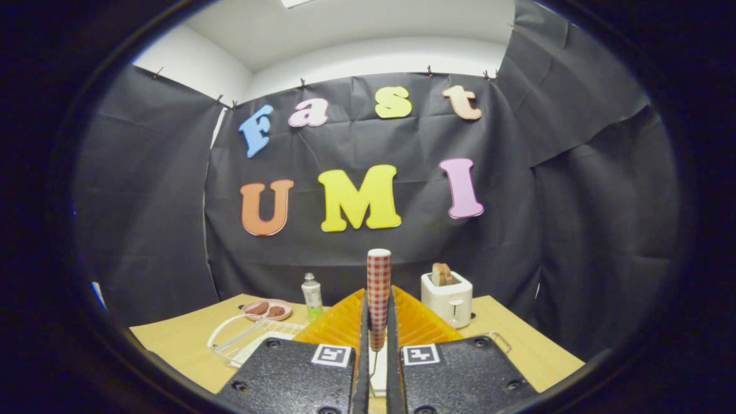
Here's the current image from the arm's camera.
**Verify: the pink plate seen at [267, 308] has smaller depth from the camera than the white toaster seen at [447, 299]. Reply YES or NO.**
NO

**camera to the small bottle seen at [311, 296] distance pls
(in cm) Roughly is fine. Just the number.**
58

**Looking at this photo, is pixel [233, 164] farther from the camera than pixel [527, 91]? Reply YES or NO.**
YES

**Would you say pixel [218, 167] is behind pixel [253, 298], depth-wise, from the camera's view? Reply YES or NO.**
YES

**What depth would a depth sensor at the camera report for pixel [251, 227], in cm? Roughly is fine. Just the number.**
89

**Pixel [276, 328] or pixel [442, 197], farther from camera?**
pixel [442, 197]

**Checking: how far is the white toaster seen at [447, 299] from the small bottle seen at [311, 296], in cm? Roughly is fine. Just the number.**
41

